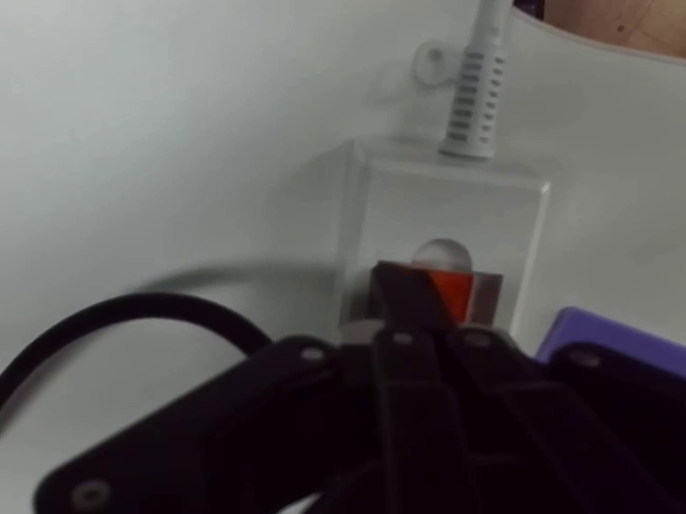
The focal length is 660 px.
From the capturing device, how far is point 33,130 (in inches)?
7.63

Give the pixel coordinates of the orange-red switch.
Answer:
[456,294]

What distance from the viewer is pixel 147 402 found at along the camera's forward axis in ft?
0.75

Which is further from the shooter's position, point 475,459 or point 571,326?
point 571,326

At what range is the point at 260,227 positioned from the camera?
0.685 ft

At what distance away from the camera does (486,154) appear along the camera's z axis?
0.18m

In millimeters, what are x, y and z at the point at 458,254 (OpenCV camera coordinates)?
(30, -1, 173)

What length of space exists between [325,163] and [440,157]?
1.61 inches

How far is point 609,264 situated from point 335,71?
0.11m

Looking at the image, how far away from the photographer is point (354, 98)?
19.7cm

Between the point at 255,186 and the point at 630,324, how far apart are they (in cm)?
13.4

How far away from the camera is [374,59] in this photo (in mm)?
194

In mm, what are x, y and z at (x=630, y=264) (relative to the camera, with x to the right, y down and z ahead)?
(93, 2, 223)

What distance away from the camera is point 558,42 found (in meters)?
0.20

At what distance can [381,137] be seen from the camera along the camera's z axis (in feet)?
0.66

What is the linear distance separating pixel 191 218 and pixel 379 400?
0.400 feet

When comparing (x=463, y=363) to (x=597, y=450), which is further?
(x=463, y=363)
